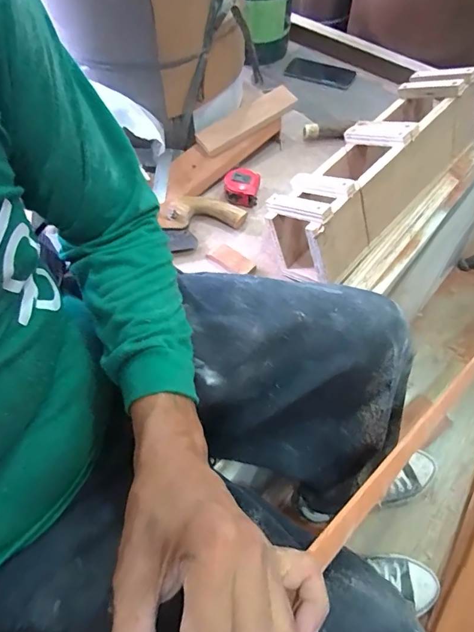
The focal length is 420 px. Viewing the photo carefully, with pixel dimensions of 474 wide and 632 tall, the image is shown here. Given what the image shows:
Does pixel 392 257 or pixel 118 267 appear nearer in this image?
pixel 118 267

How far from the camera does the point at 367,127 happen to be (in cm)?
64.8

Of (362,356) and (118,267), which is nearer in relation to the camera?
(118,267)

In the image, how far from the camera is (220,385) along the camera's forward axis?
0.43m

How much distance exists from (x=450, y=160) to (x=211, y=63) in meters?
0.46

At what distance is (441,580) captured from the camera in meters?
0.74

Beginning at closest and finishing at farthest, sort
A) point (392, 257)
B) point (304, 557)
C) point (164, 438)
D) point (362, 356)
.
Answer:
point (304, 557) < point (164, 438) < point (362, 356) < point (392, 257)

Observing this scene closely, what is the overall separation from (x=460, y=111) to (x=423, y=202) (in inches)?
6.38

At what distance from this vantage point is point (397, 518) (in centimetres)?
82.7

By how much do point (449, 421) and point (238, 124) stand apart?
745mm

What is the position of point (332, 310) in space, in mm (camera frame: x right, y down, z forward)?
(102, -6, 441)

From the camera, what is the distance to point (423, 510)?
2.731 feet

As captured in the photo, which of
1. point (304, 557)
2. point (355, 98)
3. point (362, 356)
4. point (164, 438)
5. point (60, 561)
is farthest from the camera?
point (355, 98)

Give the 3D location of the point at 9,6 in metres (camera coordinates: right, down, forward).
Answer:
(-0.127, -0.172, 0.226)

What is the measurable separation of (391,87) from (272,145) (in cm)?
32.7

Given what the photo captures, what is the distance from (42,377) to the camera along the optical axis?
0.32m

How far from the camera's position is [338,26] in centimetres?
96.9

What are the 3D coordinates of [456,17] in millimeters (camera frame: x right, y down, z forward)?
(512, -697, 957)

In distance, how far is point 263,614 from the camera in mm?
206

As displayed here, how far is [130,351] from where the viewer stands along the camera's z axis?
1.072ft

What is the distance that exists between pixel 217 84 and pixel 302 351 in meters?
0.59

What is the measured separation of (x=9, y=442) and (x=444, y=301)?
1.05m

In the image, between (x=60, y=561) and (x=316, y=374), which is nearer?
(x=60, y=561)
